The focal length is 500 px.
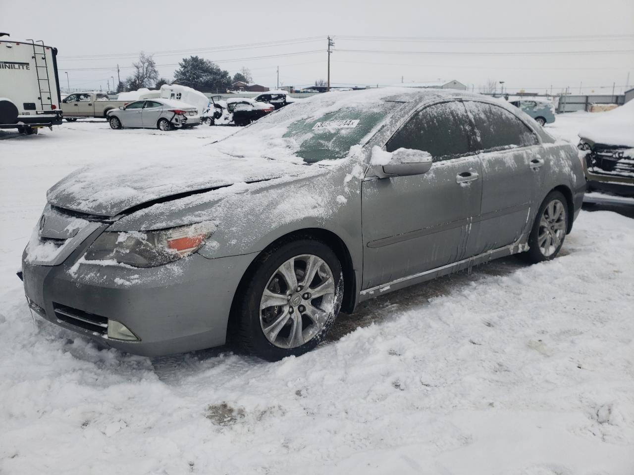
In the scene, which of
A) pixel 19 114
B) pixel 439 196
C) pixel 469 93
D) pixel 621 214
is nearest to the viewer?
pixel 439 196

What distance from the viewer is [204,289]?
8.43ft

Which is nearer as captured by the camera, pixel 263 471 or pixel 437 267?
pixel 263 471

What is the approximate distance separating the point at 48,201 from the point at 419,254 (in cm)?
246

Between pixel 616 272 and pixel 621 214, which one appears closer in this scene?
pixel 616 272

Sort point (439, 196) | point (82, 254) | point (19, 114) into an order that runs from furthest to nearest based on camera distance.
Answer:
point (19, 114) → point (439, 196) → point (82, 254)

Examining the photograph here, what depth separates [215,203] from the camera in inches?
105

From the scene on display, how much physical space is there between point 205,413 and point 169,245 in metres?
0.85

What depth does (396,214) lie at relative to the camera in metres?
3.35

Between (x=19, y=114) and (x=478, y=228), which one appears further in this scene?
(x=19, y=114)

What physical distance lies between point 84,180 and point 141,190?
621 millimetres

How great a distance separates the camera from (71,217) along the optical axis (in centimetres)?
285

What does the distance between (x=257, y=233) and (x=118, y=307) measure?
0.78 metres

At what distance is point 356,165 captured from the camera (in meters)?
3.21

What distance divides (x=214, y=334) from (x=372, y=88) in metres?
2.51

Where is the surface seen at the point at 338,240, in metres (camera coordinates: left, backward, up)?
(-0.13, -3.14, -0.02)

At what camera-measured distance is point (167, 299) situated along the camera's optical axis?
8.18 feet

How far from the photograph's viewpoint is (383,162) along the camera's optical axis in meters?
3.24

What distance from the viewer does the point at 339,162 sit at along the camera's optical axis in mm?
3209

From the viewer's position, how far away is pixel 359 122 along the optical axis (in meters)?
3.58

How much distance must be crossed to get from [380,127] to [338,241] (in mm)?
899

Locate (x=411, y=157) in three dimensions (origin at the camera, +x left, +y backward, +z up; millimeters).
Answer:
(-609, -3240, 514)

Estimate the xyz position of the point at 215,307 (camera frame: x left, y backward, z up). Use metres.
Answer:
(0.53, -2.64, -0.37)
